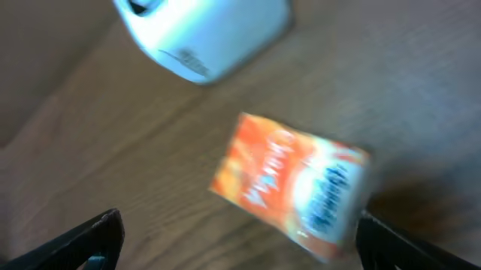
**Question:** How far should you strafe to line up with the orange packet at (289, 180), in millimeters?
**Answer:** 25 millimeters right

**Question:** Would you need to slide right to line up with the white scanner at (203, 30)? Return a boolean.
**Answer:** false

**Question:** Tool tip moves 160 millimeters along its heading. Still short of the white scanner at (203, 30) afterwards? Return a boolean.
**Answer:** false

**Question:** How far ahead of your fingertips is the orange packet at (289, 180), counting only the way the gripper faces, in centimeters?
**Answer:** about 2.8 centimeters

